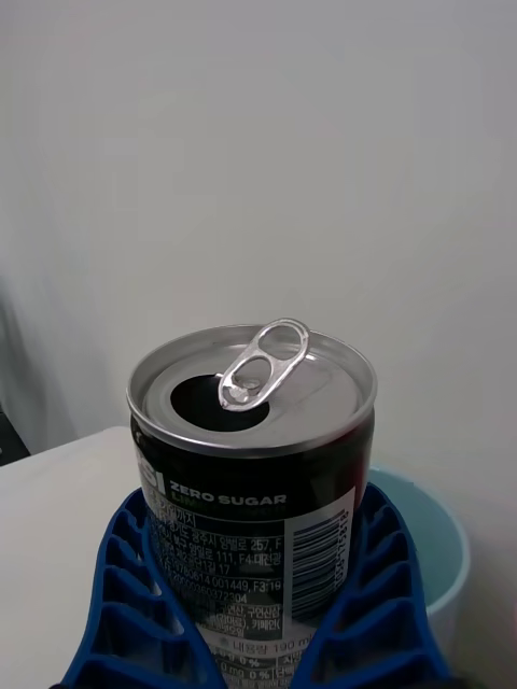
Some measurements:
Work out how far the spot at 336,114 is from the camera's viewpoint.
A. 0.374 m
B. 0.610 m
A
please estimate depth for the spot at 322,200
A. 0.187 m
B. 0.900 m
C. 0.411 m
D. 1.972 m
C
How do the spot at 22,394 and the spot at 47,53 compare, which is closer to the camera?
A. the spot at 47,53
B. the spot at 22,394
A
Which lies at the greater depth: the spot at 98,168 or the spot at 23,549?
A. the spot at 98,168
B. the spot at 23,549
A
